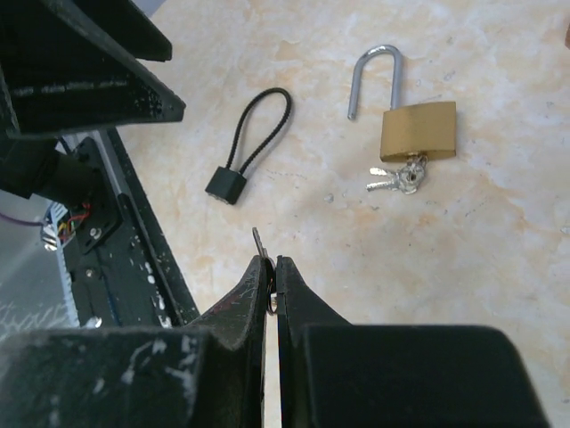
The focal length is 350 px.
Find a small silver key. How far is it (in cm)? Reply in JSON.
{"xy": [404, 180], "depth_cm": 27.2}
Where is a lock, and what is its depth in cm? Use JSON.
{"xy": [419, 129], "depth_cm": 27.3}
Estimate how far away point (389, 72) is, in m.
0.324
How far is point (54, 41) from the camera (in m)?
0.147
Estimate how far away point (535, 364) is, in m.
0.206
